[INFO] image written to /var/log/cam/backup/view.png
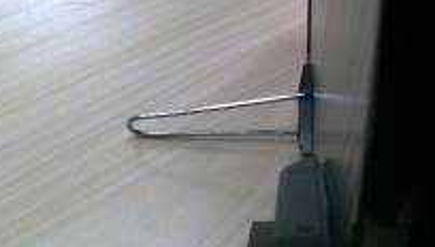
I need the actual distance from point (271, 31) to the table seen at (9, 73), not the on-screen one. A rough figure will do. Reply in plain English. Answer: Close to 0.12 metres.
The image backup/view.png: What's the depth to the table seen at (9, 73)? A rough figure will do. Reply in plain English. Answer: It's 0.22 metres away.
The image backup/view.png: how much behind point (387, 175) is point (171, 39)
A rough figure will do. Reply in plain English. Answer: By about 0.19 metres.
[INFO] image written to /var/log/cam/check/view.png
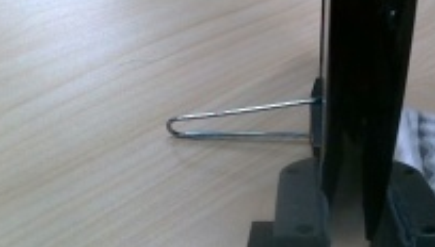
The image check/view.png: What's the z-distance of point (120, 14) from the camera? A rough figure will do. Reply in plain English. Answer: Somewhere near 0.29 metres.
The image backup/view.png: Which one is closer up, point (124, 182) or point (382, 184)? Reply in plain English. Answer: Point (382, 184) is nearer the lens.
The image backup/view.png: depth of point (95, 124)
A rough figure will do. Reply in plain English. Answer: Depth: 0.20 metres.
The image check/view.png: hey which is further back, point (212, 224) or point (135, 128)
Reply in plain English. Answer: The more distant is point (135, 128).
